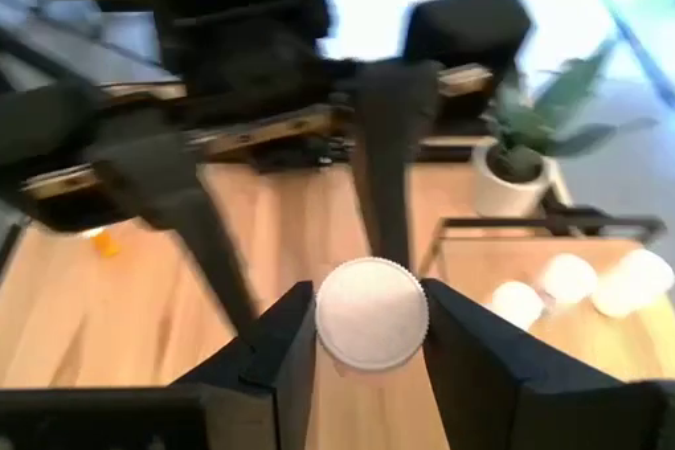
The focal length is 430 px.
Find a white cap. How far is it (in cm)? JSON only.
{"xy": [371, 311], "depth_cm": 10.5}
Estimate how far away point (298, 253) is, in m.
0.56
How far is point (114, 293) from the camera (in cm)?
52.7
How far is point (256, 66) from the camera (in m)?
0.14
